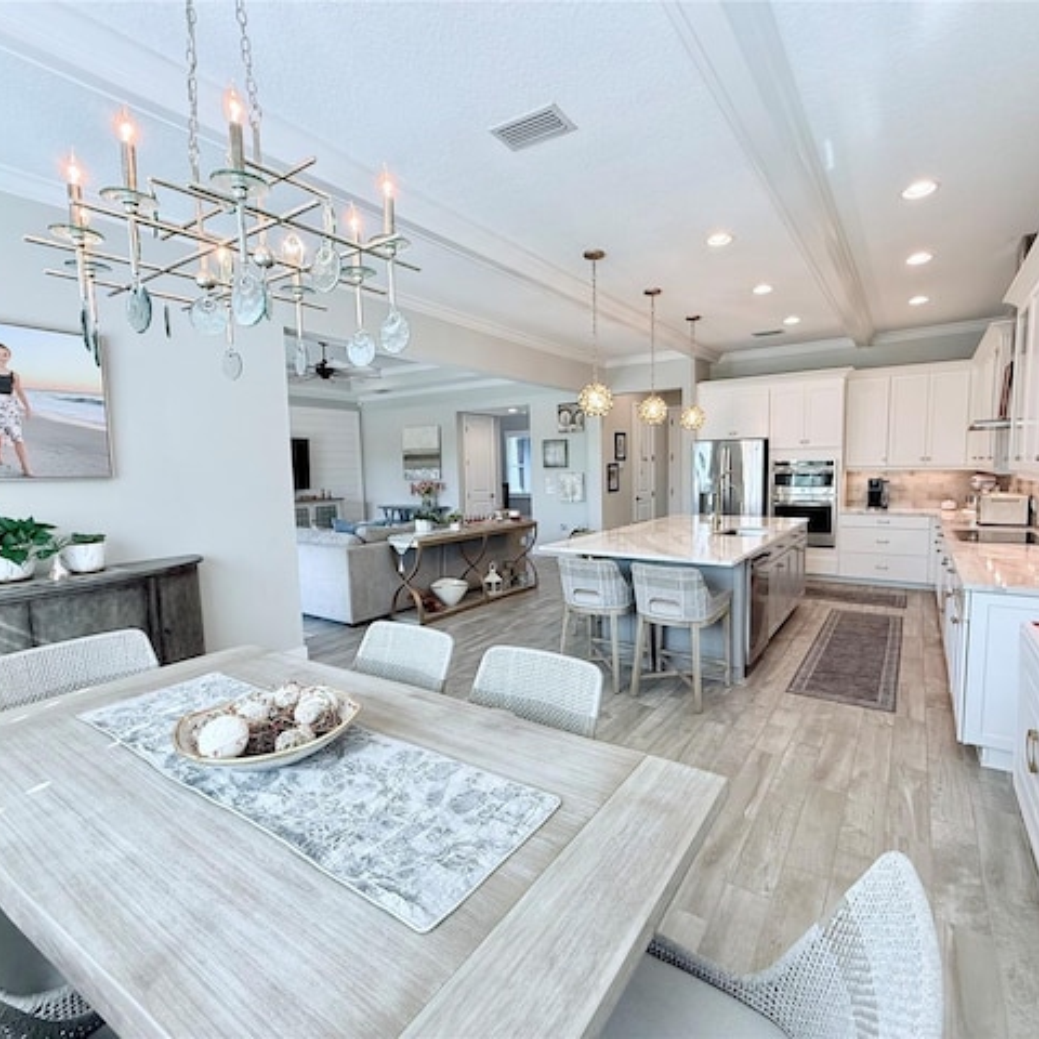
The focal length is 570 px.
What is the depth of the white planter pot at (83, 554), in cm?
285.5
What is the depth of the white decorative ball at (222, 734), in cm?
127.7
